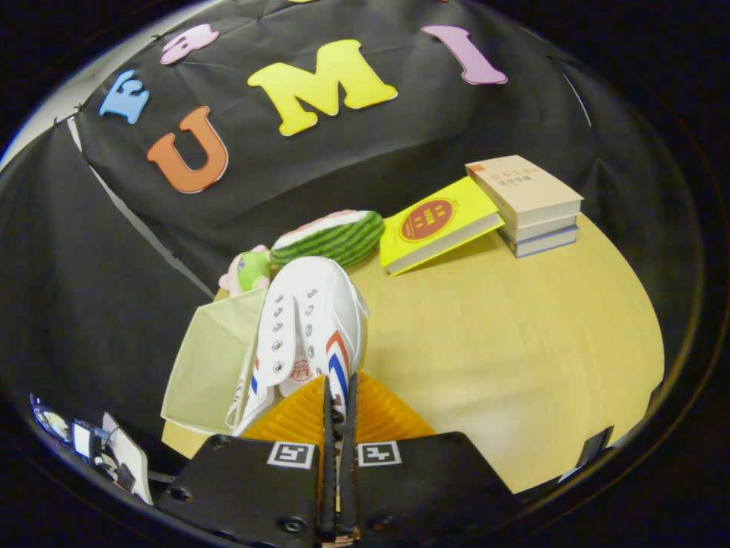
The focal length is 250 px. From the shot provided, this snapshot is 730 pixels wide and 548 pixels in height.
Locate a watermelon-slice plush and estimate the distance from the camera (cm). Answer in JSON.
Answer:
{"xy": [328, 234], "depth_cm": 53.1}

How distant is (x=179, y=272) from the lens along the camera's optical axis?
0.869 m

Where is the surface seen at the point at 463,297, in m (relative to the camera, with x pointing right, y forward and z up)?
(0.185, 0.439, -0.047)

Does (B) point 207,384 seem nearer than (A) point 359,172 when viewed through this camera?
Yes

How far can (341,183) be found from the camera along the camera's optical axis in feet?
2.422

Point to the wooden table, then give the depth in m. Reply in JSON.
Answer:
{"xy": [529, 342], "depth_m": 0.323}

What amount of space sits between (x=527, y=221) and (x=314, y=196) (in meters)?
0.625

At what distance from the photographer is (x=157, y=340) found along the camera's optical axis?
738mm

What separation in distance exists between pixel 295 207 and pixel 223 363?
59.7cm

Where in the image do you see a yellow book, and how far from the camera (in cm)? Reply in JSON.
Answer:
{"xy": [435, 224], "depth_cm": 50.5}

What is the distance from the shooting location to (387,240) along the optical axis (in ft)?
1.909

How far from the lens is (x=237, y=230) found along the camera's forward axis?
0.837 metres

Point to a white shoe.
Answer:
(312, 327)

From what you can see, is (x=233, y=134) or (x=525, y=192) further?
(x=233, y=134)

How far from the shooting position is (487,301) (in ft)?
1.354

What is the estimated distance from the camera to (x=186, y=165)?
64.7cm

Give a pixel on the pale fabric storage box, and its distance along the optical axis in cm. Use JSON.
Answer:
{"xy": [211, 364], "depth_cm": 39.8}

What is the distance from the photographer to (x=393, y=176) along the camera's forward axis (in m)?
0.726

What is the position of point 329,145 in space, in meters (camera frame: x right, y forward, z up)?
(-0.095, 0.653, 0.443)

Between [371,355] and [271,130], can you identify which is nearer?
[371,355]

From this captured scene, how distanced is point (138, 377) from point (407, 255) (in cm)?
114.7

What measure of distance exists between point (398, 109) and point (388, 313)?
0.647 metres
